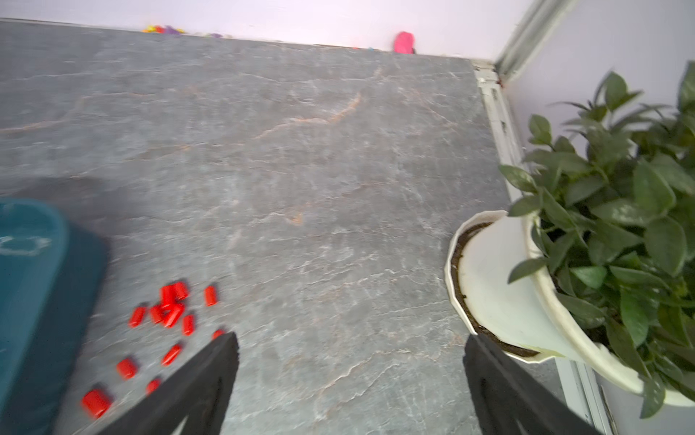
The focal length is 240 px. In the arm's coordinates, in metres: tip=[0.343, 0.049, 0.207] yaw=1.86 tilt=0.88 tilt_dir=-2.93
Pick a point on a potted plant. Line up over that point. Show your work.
Potted plant: pixel (601, 244)
Where the gripper would land: (332, 336)
Error right in the image: about 0.161 m
Error up in the image: about 0.054 m
Image right, in the arm's axes = (cos(yaw), sin(yaw)) = (cos(1.86), sin(1.86)) = (-0.285, 0.958)
Image up, in the arm's axes = (-sin(yaw), cos(yaw)) = (-0.958, -0.285)
Move = error right * image right + error up * image up = 0.161 * (-0.285, 0.958) + 0.054 * (-0.958, -0.285) = (-0.098, 0.139) m
Target = tip + move = (0.343, 0.049) + (-0.098, 0.139) = (0.245, 0.188) m
Distance to move = sqrt((-0.098)^2 + 0.139^2) = 0.170 m
Already lined up (within 0.02 m)? 0.170 >= 0.02, so no
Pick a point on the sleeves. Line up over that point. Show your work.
Sleeves: pixel (171, 305)
Where the gripper would land: (332, 336)
Error right in the image: about -0.173 m
Error up in the image: about 0.025 m
Image right, in the arm's axes = (cos(yaw), sin(yaw)) = (cos(1.86), sin(1.86)) = (-0.285, 0.958)
Image up, in the arm's axes = (-sin(yaw), cos(yaw)) = (-0.958, -0.285)
Move = error right * image right + error up * image up = -0.173 * (-0.285, 0.958) + 0.025 * (-0.958, -0.285) = (0.025, -0.173) m
Target = tip + move = (0.343, 0.049) + (0.025, -0.173) = (0.368, -0.124) m
Distance to move = sqrt(0.025^2 + (-0.173)^2) = 0.175 m
Already lined up (within 0.02 m)? 0.175 >= 0.02, so no
